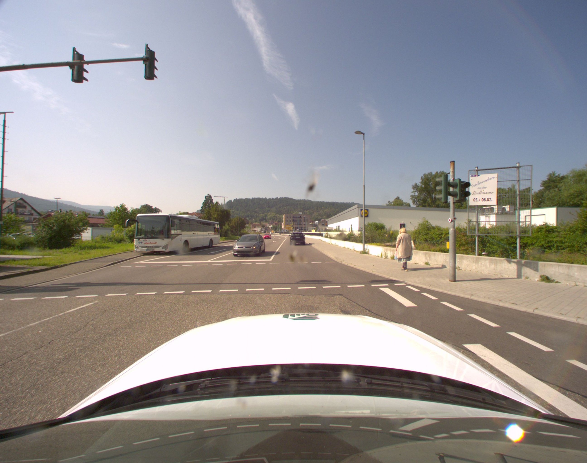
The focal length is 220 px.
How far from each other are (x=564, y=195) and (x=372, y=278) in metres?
61.6

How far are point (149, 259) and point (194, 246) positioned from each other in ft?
21.5

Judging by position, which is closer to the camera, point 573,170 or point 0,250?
point 0,250

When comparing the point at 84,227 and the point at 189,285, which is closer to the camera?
the point at 189,285

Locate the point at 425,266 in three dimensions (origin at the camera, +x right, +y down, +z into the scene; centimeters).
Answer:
(515, 143, 884)

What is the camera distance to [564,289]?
16.8ft

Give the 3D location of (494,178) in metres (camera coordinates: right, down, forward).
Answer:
(7.56, -1.95, 8.44)

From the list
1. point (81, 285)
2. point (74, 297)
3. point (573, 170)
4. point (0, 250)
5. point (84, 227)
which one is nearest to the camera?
point (74, 297)

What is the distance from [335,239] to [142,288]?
67.0ft

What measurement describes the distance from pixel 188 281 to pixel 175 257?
8219 mm

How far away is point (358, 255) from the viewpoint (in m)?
13.3

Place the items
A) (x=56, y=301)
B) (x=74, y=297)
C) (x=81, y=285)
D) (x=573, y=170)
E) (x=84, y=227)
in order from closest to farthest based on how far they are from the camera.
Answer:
(x=56, y=301)
(x=74, y=297)
(x=81, y=285)
(x=84, y=227)
(x=573, y=170)

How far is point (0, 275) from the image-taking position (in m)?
7.49

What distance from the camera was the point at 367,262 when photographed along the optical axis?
1044cm

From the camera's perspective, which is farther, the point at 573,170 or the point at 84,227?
the point at 573,170

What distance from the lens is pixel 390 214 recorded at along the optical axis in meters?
55.3

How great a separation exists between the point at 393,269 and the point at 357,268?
138cm

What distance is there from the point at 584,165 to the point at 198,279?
69.9 m

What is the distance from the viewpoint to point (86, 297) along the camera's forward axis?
5.36 meters

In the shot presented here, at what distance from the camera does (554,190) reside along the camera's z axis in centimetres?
4531

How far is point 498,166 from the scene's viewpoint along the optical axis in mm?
8437

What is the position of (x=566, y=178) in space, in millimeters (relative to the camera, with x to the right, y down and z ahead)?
(51909, -9780, 42323)

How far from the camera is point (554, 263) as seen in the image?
5894 mm
